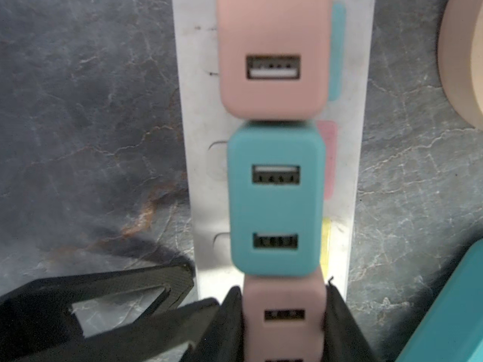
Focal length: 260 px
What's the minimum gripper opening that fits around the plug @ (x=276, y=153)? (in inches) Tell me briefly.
The physical width of the plug @ (x=276, y=153) comes out to 1.0 in.
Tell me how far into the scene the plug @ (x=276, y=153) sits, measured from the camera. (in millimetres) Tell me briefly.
The distance from the camera to the plug @ (x=276, y=153) is 65 mm.
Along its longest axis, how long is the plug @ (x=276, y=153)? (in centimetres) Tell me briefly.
Along its longest axis, the plug @ (x=276, y=153) measures 4.0 cm.
